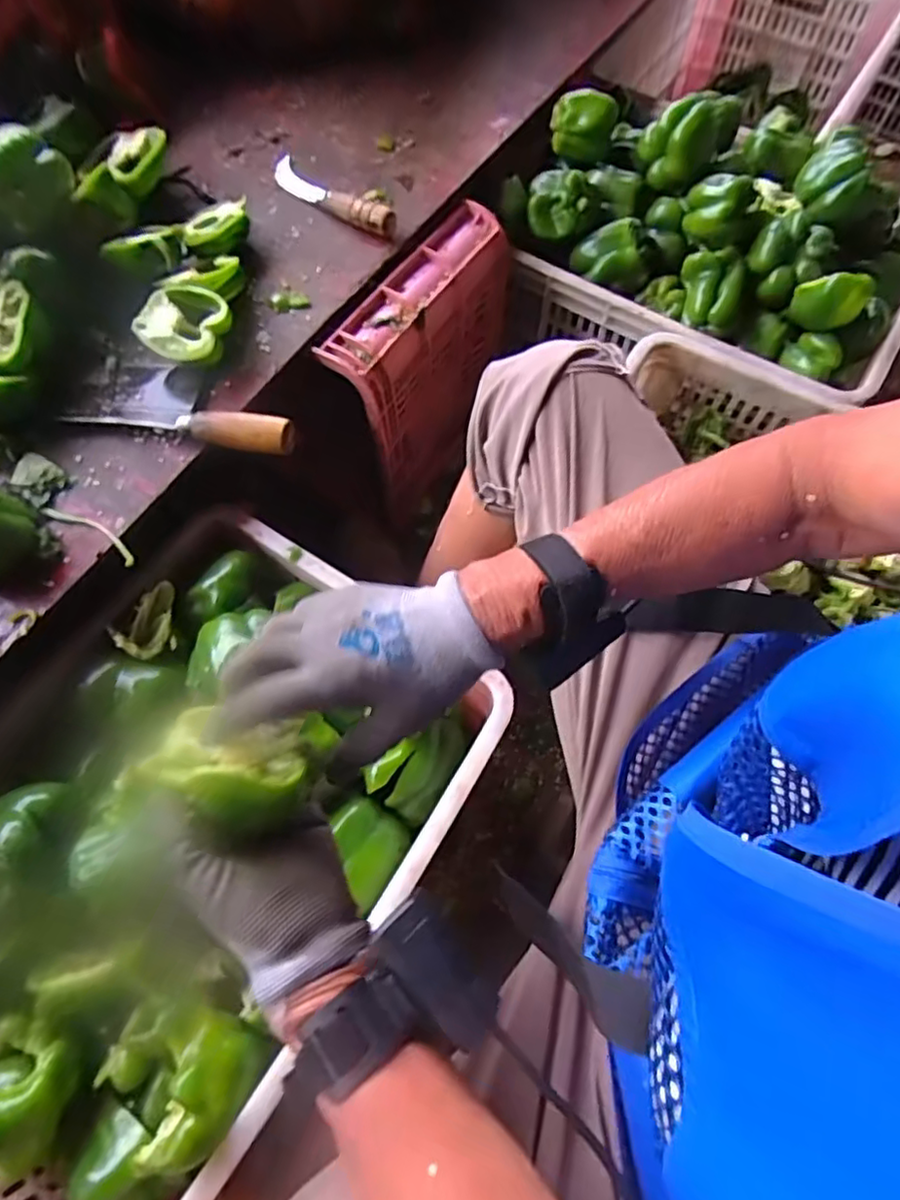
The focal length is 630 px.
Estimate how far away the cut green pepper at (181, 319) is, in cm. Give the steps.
Edges: (131, 323), (232, 323)
Actual size parallel to the image plane ≈ 9.4 cm
Size in pixels = 232 − 131 = 101 px
Depth = focal length × actual size ÷ size in pixels = 630 × 9.4 ÷ 101 = 58.6 cm
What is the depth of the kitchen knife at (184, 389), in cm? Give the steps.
Edges: (57, 415), (292, 449)
Actual size parallel to the image plane ≈ 21.6 cm
Size in pixels = √((292 − 57)² + (449 − 415)²) = 237 px
Depth = focal length × actual size ÷ size in pixels = 630 × 21.6 ÷ 237 = 57.4 cm
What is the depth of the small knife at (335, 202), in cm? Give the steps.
Edges: (275, 169), (396, 228)
Actual size parallel to the image plane ≈ 14.4 cm
Size in pixels = √((396 − 275)² + (228 − 169)²) = 135 px
Depth = focal length × actual size ÷ size in pixels = 630 × 14.4 ÷ 135 = 67.2 cm
